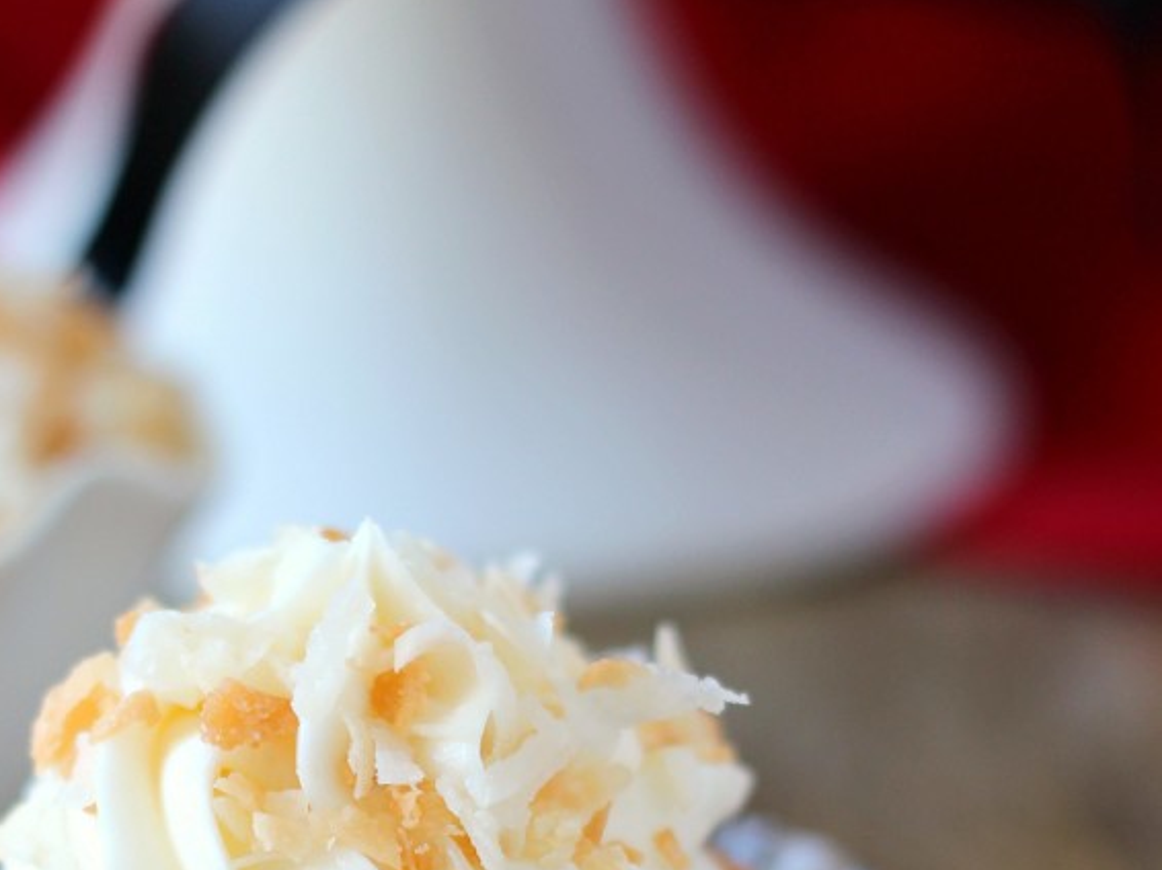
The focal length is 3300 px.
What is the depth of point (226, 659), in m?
0.266
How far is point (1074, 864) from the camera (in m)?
0.378
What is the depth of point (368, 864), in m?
0.259
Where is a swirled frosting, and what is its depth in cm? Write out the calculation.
Position in the image: (374, 807)
Endpoints: (9, 813), (727, 813)
Size in the image = 727 - 9 = 718 px
True size ≈ 5.7 cm
Depth = focal length * true size / size in the image = 3300 * 5.7 / 718 = 26.2 cm
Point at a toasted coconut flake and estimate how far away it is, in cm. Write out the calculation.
Position in the image: (72, 713)
Endpoints: (40, 770), (111, 651)
Size in the image = sqrt((111 - 40)^2 + (770 - 651)^2) = 139 px
True size ≈ 1.1 cm
Depth = focal length * true size / size in the image = 3300 * 1.1 / 139 = 26.1 cm
